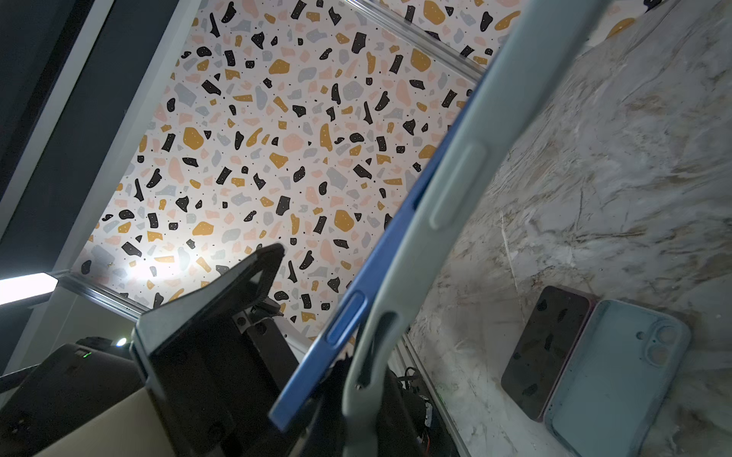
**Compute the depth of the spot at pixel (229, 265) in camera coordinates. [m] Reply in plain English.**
From where the picture was taken, the spot at pixel (229, 265) is about 0.765m away.

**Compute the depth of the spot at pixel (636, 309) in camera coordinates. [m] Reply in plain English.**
From where the picture was taken, the spot at pixel (636, 309) is about 0.252m away.

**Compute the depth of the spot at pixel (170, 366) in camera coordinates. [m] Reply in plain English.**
From where the picture was taken, the spot at pixel (170, 366) is about 0.128m away.

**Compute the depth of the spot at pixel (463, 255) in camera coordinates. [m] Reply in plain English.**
From where the picture was taken, the spot at pixel (463, 255) is about 0.627m away.

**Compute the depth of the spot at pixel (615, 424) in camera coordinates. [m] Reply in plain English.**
From where the picture was taken, the spot at pixel (615, 424) is about 0.227m away.

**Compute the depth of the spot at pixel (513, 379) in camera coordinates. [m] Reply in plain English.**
From where the picture was taken, the spot at pixel (513, 379) is about 0.339m away.

